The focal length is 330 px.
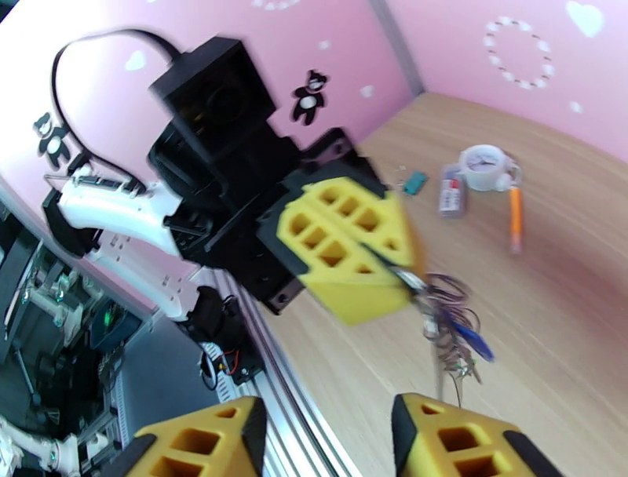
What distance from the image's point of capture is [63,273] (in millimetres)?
973

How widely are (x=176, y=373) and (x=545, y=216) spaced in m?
0.785

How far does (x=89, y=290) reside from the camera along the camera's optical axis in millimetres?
1081

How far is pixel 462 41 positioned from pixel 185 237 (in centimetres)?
73.2

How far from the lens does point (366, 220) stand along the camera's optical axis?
0.131 m

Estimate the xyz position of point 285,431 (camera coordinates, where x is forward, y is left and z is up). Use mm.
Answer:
(445, 62, -284)

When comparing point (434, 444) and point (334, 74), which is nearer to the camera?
point (434, 444)

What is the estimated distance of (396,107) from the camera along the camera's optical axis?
0.913 m

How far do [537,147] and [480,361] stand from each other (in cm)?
44.3

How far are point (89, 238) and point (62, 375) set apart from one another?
281.8 centimetres

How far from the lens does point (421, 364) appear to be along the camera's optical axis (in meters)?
0.417

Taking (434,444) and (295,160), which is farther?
(295,160)

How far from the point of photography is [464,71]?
68.0cm

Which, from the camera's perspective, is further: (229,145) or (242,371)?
(242,371)

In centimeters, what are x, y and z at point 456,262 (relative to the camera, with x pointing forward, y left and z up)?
(48.8, -20.3, -2.4)

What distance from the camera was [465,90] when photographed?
2.388ft

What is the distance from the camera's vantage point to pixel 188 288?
1.609 ft
